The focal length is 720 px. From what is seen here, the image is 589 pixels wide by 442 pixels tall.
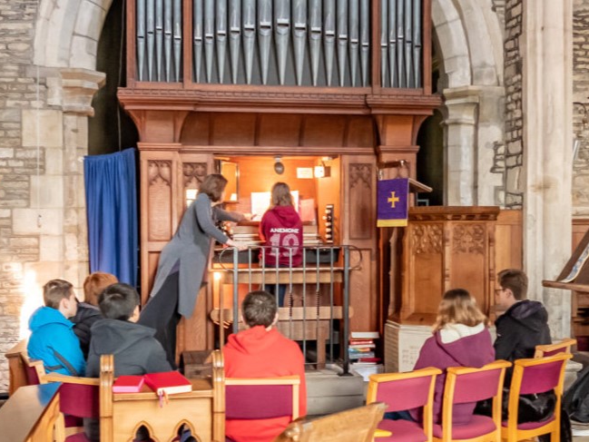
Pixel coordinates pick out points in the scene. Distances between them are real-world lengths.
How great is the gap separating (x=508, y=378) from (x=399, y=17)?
163 inches

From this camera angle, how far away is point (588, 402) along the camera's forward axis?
5.38 m

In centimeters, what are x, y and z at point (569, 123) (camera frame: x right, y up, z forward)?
(255, 90, 676)

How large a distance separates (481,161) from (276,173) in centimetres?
219

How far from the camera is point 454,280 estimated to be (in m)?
6.24

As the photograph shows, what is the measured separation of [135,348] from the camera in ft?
11.6

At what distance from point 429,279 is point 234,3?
10.6 feet

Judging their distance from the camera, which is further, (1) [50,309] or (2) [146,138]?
(2) [146,138]

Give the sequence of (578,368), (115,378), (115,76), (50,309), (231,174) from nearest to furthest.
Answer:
(115,378) < (50,309) < (578,368) < (231,174) < (115,76)

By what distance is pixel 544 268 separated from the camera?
678 cm

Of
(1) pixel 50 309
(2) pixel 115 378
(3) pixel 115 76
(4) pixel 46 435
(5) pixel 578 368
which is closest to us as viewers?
(4) pixel 46 435

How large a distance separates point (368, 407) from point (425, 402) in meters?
1.27

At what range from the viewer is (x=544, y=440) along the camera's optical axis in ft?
14.0

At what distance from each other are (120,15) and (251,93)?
10.6 feet

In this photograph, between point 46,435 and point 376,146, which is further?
point 376,146

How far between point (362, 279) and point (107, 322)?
4.02 metres

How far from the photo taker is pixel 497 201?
7.54m

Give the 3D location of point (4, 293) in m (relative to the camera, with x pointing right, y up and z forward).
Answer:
(-2.75, -0.69, 6.79)

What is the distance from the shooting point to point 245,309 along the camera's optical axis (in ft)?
11.6

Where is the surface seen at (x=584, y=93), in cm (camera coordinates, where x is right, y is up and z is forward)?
(314, 138, 789)

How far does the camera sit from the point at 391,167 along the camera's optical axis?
706 centimetres

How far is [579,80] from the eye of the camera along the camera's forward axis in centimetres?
793

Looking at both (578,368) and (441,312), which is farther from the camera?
(578,368)
